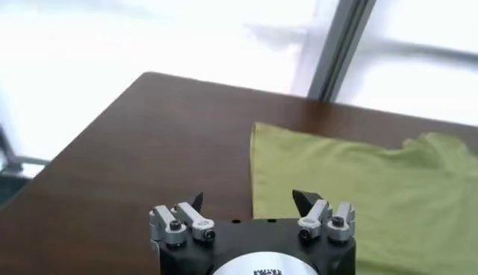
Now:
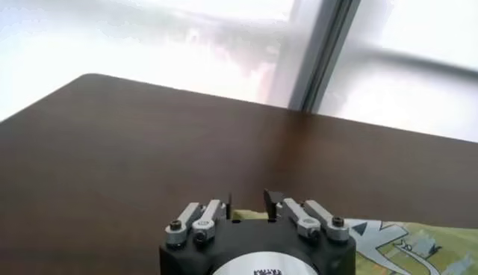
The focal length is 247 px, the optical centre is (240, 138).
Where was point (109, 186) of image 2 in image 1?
[133, 188]
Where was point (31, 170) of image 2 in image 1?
[71, 172]
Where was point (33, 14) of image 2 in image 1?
[62, 27]
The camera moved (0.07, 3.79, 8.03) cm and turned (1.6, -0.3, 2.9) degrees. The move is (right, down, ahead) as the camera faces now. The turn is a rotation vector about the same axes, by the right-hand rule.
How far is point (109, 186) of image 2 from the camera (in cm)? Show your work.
Match in image 1: (133, 188)
Lens distortion: small
Corrected for the turn = (133, 188) rotated by (-1.6, 0.3, -2.9) degrees = (137, 200)
Disparity in x = 137 - 109 = 28 px
Pixels from centre = 137 - 240 = -103 px
Depth = (focal length * move right - pixels from centre * move ahead) / disparity = (247 * 0.07 - (-103) * 8.03) / 28 = (17.29 - (-827.09)) / 28 = 844.38 / 28 = 30.2 cm
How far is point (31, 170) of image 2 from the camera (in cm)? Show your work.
Match in image 1: (71, 172)
Lens distortion: small
Corrected for the turn = (71, 172) rotated by (-1.6, 0.3, -2.9) degrees = (74, 187)
Disparity in x = 74 - 31 = 43 px
Pixels from centre = 74 - 240 = -166 px
Depth = (focal length * move right - pixels from centre * move ahead) / disparity = (247 * 0.07 - (-166) * 8.03) / 43 = (17.29 - (-1332.98)) / 43 = 1350.27 / 43 = 31.4 cm
